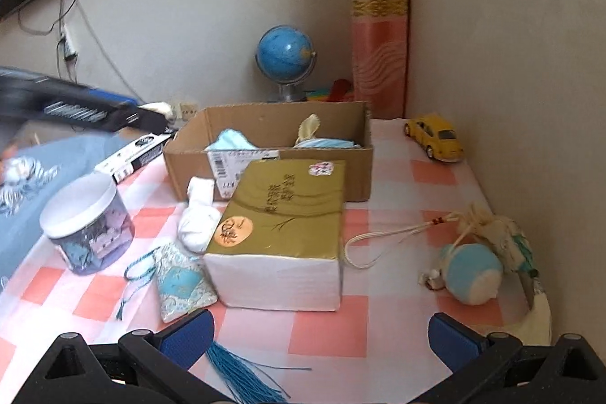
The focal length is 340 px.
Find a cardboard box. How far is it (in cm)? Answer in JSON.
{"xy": [272, 251], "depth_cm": 21.9}
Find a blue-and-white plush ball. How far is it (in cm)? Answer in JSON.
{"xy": [472, 275], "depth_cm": 22.1}
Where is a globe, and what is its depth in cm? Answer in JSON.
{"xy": [285, 51], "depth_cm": 98.6}
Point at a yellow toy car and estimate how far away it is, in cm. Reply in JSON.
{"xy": [432, 132], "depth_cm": 41.3}
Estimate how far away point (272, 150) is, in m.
0.317
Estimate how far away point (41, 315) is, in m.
0.249
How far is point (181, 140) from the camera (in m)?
0.363
